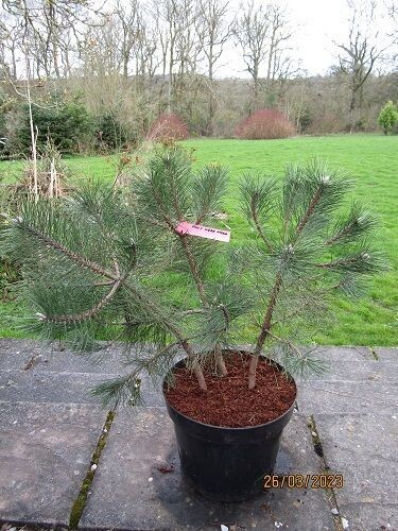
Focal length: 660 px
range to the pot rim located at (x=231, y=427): 1.65m.
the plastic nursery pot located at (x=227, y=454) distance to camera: 1.67m.
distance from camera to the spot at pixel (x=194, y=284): 1.73m.
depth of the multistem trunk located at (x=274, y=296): 1.62m.
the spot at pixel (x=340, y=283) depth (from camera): 1.66m.
